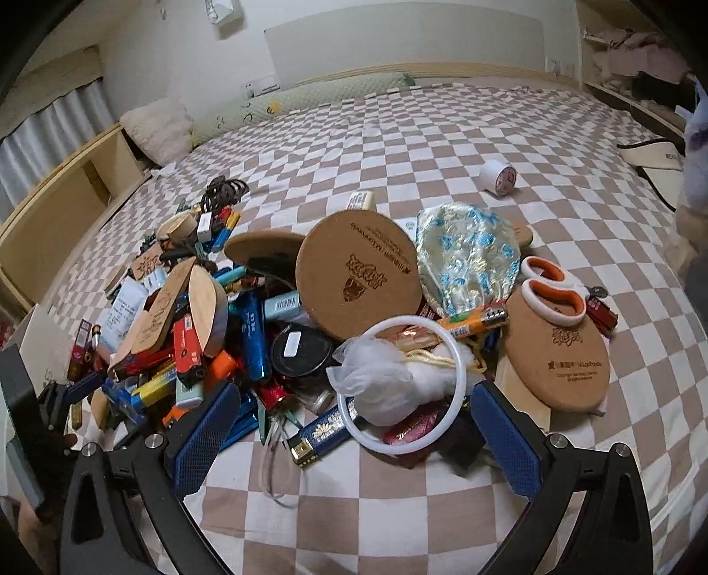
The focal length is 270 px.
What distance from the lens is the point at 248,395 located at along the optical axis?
181 millimetres

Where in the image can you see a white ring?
(401, 385)

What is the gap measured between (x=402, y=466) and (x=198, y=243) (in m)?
0.368

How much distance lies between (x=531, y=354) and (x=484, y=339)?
0.030m

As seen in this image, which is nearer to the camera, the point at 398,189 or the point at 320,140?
the point at 398,189

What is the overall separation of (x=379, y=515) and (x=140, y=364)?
0.738 feet

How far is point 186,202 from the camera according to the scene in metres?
0.510

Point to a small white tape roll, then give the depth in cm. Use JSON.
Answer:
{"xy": [498, 177], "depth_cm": 26.3}

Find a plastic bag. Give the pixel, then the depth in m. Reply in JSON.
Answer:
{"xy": [381, 376], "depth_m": 0.136}

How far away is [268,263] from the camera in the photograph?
231 mm

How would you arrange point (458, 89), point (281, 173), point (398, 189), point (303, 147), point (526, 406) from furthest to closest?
point (458, 89) → point (303, 147) → point (281, 173) → point (398, 189) → point (526, 406)

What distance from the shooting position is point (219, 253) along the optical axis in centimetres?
33.8

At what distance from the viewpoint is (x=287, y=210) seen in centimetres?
35.0

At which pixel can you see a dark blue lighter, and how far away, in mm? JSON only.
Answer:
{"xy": [323, 436], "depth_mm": 157}

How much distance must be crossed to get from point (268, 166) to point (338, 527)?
22.48 inches

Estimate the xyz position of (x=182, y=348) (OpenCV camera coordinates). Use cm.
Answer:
(-12.9, 3.2, 17.2)

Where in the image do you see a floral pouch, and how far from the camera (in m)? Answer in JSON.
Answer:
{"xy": [467, 259], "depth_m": 0.176}

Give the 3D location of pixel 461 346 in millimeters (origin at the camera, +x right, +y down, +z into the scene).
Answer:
(59, 23, 144)

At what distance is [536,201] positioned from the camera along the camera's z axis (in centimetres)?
26.5

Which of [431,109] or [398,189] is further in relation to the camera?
[431,109]

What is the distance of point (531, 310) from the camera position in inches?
5.92

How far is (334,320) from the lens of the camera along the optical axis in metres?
0.175
